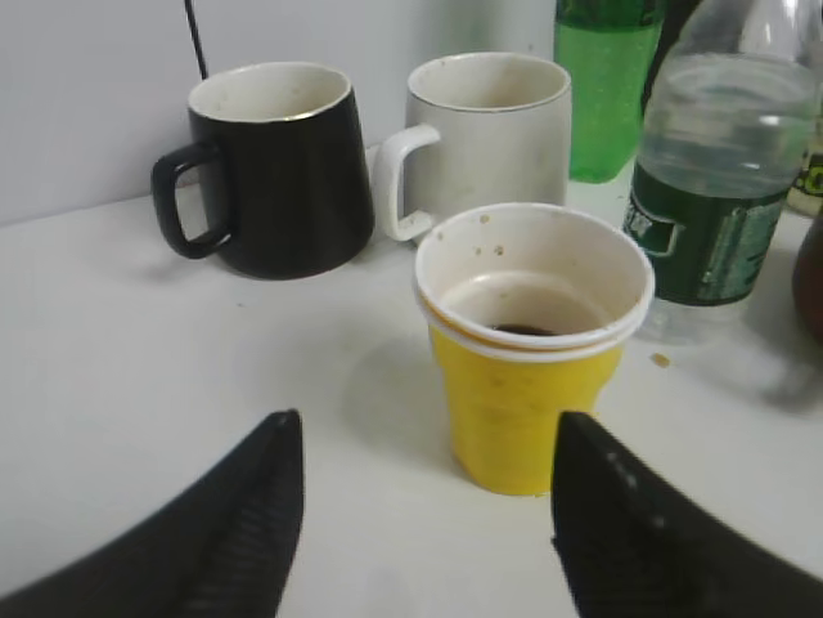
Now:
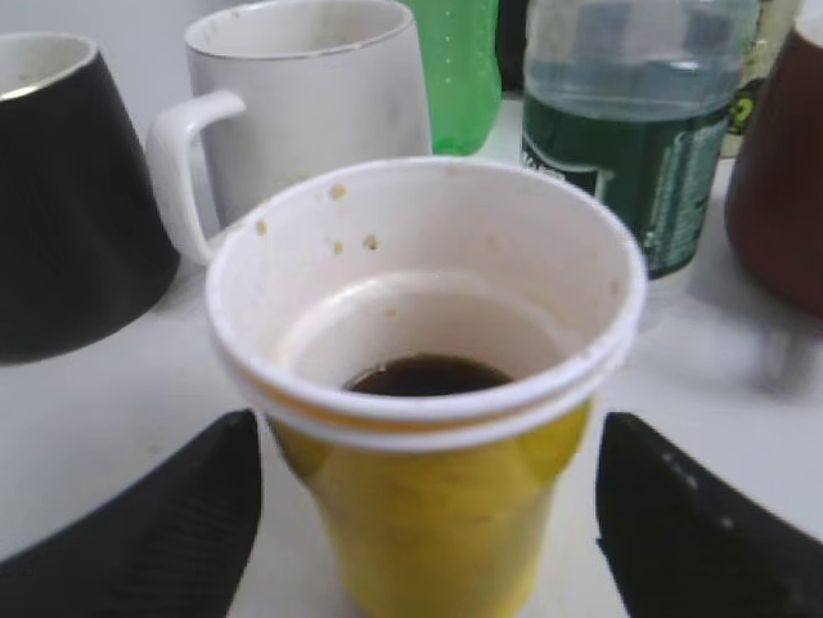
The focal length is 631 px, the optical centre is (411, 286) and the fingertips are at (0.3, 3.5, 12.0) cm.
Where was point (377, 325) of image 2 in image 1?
[494, 302]
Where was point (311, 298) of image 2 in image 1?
[460, 278]
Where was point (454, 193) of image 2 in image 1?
[554, 229]
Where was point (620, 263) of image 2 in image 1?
[642, 286]
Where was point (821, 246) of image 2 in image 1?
out of view
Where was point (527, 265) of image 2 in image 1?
[594, 279]
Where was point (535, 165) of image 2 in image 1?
[634, 210]
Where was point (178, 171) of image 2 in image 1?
[391, 178]
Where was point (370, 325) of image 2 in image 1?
[491, 301]
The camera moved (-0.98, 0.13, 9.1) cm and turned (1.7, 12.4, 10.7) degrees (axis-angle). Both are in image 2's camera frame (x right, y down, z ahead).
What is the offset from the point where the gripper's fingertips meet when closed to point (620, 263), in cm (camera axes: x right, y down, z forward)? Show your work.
Match in image 1: (642, 286)
Lens distortion: small
With the camera's turn undone = (642, 286) rotated by (-1.7, -12.4, -10.7) degrees = (495, 276)
Parallax in x = 495 - 620 = -125 px
Pixels from centre = 495 - 411 = 84 px
Depth = (focal length * move right - pixels from centre * move ahead) / parallax = (631 * (-0.98) - 84 * 9.1) / (-125) = (-618.38 - 764.4) / (-125) = -1382.78 / (-125) = 11.1 cm
Right of the camera = (x - centre x) * depth / focal length = (620 - 411) * 11.1 / 631 = 3.7 cm
Down from the camera = (y - centre y) * depth / focal length = (263 - 286) * 11.1 / 631 = -0.4 cm
Offset = (right, down, depth) - fingertips = (3.7, -0.4, 11.1) - (0.3, 3.5, 12.0) = (3.4, -3.9, -0.9) cm
Between the fingers? no
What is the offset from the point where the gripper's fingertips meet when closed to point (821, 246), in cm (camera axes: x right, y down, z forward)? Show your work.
Match in image 1: out of view, so can't triangulate
Depth: about 19.3 cm
Right of the camera = (x - centre x) * depth / focal length = (821 - 411) * 19.3 / 631 = 12.5 cm
Down from the camera = (y - centre y) * depth / focal length = (246 - 286) * 19.3 / 631 = -1.2 cm
Offset = (right, down, depth) - fingertips = (12.5, -1.2, 19.3) - (0.3, 3.5, 12.0) = (12.2, -4.7, 7.3) cm
Between the fingers? no
